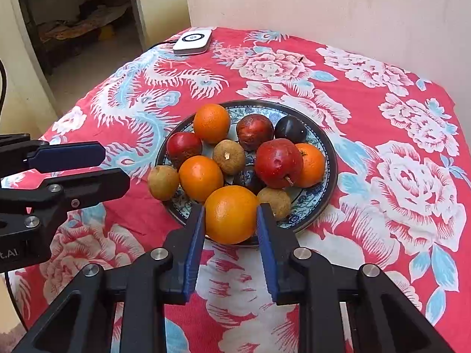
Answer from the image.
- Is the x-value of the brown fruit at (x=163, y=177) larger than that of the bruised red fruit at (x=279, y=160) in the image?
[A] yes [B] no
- B
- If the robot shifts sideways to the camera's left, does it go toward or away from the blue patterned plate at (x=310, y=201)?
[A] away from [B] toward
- A
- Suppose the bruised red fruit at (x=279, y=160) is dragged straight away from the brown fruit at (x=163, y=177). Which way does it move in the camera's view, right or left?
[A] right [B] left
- A
